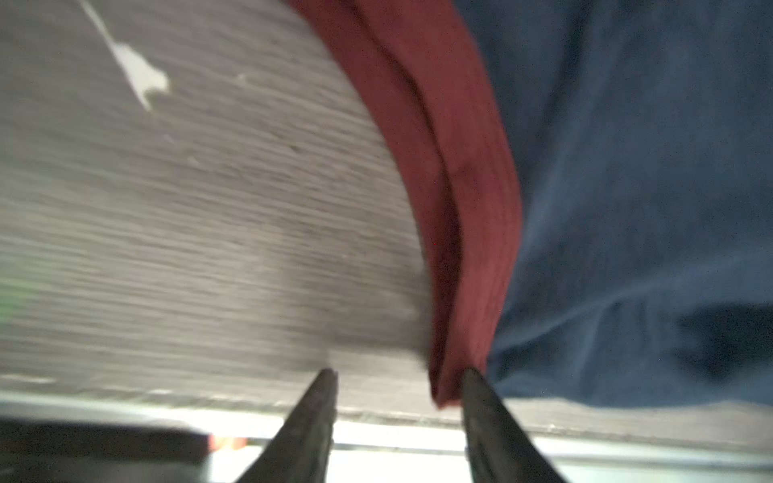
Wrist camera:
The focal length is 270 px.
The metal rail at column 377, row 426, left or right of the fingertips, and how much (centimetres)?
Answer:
Left 0.7 cm.
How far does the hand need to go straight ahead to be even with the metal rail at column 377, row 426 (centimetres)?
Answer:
0.9 cm.
